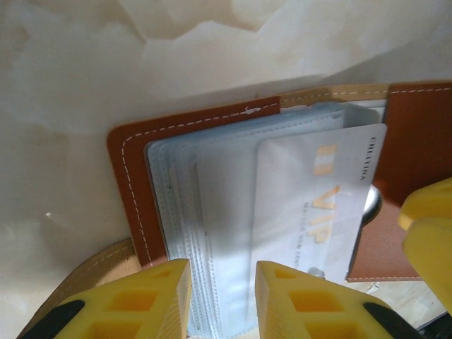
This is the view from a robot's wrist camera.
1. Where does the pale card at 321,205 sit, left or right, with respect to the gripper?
right
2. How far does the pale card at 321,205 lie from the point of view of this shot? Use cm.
10.8 cm
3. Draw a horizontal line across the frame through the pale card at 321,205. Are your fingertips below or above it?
below
